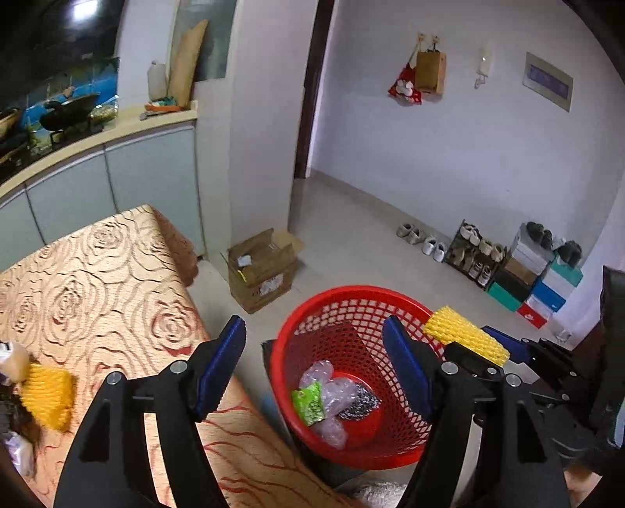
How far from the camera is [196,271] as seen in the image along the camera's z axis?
56.6 cm

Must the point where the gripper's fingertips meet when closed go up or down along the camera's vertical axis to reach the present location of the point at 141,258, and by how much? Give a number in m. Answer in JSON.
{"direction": "up", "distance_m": 0.037}

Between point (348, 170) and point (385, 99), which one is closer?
point (385, 99)

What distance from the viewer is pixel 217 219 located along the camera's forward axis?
0.95 metres

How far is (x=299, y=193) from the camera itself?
2.02 metres

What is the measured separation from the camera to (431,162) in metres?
1.52

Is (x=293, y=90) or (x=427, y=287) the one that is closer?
(x=293, y=90)

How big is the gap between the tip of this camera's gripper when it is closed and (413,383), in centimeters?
6.8

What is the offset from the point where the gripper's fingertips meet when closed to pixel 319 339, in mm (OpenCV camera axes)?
(9, 68, 169)

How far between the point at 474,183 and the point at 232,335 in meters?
1.81

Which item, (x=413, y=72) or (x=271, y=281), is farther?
(x=413, y=72)

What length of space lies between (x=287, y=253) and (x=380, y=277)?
602 millimetres

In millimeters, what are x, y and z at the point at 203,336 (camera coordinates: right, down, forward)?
(-99, 70, 197)

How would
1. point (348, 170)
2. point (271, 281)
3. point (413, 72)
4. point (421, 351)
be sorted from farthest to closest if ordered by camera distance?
point (348, 170) → point (413, 72) → point (271, 281) → point (421, 351)

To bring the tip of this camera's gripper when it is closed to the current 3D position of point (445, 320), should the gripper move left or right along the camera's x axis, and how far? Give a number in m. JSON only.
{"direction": "right", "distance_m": 0.108}

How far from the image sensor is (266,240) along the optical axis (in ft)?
3.48

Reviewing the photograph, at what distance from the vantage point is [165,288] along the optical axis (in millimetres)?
228

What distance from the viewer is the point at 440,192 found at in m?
1.57

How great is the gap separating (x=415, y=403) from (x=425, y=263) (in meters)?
1.60

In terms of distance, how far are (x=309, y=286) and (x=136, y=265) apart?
99.3 cm

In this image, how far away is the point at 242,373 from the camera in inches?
31.70

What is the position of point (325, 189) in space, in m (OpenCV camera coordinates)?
(0.126, -0.649, 2.154)

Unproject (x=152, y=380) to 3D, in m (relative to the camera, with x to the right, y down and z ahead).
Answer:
(-0.056, 0.042, 0.063)

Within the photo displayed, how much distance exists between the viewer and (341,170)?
83.08 inches

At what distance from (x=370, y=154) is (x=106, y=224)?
1.94 metres

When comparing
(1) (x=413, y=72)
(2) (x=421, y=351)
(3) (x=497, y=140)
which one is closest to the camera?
(2) (x=421, y=351)

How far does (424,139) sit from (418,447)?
6.023 feet
